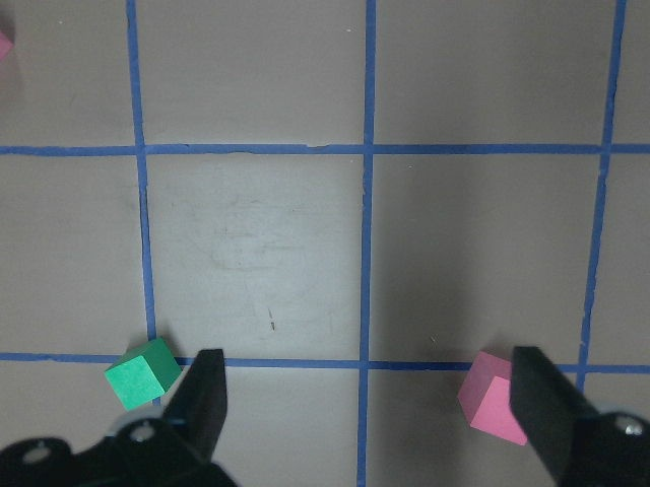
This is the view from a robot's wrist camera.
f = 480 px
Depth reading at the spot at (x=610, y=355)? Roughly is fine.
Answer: 52 cm
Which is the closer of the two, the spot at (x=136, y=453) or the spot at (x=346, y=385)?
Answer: The spot at (x=136, y=453)
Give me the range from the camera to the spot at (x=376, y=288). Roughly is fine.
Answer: 52 cm
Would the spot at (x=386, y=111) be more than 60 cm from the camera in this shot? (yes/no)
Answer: No
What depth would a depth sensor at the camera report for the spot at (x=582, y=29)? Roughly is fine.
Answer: 46 cm
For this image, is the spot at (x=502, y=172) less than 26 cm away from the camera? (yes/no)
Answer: No
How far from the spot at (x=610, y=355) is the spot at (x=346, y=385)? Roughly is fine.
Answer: 29 cm
